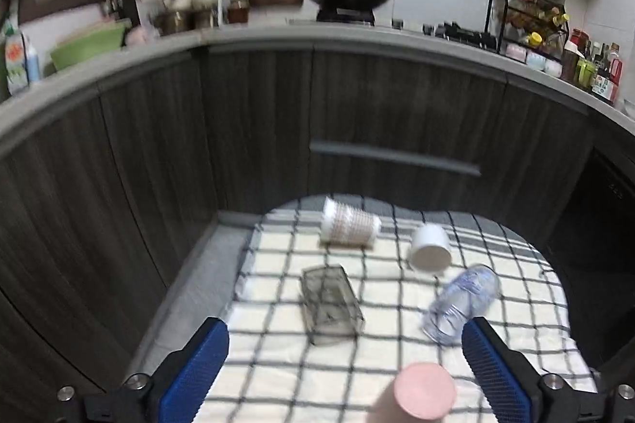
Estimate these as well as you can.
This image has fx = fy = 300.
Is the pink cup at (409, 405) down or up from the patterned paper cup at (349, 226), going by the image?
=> down
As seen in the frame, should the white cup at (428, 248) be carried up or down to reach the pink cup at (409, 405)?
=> down
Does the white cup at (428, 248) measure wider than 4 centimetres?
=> Yep
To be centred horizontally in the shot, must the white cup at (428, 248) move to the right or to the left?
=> left
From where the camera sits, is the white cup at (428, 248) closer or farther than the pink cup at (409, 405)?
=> farther
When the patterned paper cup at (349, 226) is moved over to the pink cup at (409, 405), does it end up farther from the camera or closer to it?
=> closer
